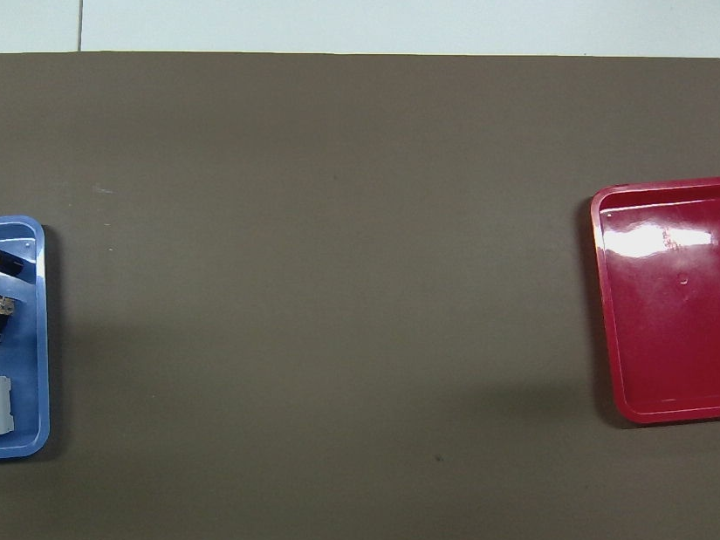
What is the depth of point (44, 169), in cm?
88.0
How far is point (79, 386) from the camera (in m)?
0.84
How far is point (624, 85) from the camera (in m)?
0.89
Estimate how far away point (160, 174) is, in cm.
88.0
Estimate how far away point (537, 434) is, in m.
0.84
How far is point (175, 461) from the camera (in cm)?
83.9
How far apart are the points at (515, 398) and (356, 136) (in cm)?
44.3
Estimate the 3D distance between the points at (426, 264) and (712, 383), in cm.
43.4
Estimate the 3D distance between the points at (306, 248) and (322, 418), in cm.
24.4
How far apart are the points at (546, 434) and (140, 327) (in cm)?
59.4
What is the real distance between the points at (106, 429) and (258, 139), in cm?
47.2
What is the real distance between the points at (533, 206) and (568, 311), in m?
0.16
